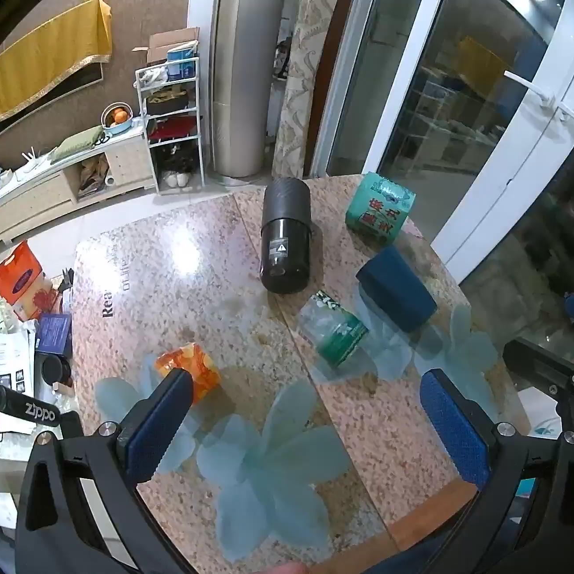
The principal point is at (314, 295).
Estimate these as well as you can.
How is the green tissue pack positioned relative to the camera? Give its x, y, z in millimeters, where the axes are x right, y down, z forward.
(110, -134, 403)
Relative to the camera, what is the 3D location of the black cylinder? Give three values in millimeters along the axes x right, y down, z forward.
(-35, -74, 352)
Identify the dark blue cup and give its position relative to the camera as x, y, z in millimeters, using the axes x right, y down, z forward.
(120, -7, 359)
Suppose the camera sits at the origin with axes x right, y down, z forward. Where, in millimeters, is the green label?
(27, 41, 307)
